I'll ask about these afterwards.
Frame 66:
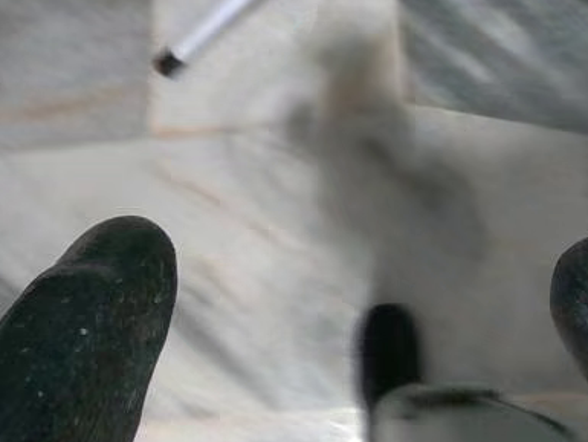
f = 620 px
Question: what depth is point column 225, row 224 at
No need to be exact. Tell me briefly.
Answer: Close to 27 inches.

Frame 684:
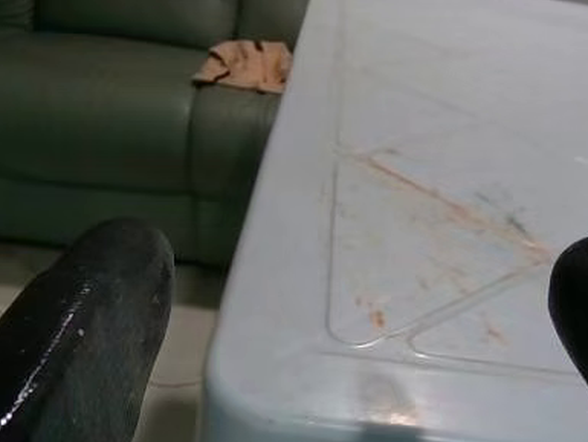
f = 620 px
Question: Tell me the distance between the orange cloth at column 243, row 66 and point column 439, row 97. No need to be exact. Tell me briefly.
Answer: ~35 inches

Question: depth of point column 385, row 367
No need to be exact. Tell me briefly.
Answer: Roughly 8 inches.

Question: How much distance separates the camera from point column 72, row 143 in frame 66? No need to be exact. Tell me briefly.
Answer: Roughly 29 inches from the viewpoint.

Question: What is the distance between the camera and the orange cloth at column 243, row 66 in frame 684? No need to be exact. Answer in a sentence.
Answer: The camera is 49 inches from the orange cloth at column 243, row 66 in frame 684.

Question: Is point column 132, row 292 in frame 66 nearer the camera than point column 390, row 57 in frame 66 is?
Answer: Yes.

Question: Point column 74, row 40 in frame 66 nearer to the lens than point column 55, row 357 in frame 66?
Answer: No.

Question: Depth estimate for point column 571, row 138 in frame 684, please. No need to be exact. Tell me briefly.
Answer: Roughly 15 inches.

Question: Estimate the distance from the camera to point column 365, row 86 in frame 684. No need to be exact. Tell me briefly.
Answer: Roughly 17 inches.

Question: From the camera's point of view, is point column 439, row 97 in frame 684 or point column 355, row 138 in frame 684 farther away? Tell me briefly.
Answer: Point column 439, row 97 in frame 684, by depth.

